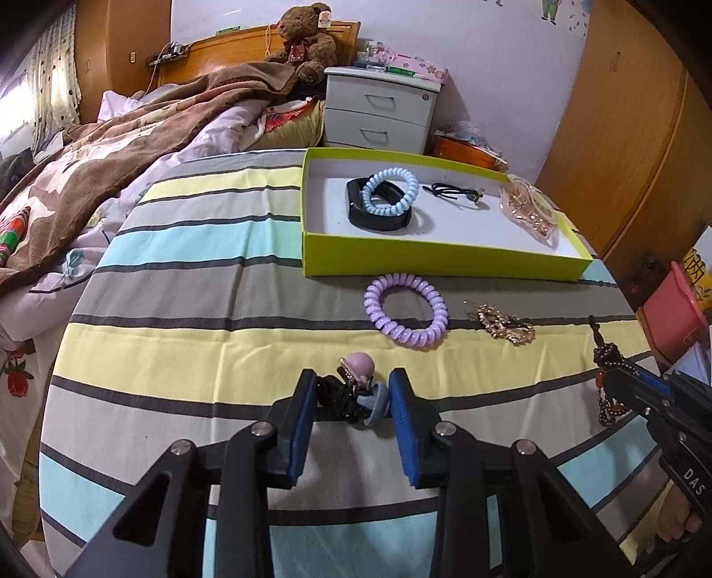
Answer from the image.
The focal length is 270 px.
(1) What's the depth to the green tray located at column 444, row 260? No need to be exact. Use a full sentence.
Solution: From where the picture was taken, the green tray located at column 444, row 260 is about 7 in away.
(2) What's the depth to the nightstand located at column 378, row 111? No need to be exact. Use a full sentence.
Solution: From where the picture was taken, the nightstand located at column 378, row 111 is about 31 in away.
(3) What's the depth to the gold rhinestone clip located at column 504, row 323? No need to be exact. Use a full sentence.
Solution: From where the picture was taken, the gold rhinestone clip located at column 504, row 323 is about 7 in away.
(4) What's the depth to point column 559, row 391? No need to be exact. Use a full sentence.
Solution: From where the picture was taken, point column 559, row 391 is about 6 in away.
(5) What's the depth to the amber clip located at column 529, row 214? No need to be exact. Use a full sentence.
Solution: From where the picture was taken, the amber clip located at column 529, row 214 is about 9 in away.
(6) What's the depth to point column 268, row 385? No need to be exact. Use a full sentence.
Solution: From where the picture was taken, point column 268, row 385 is about 5 in away.
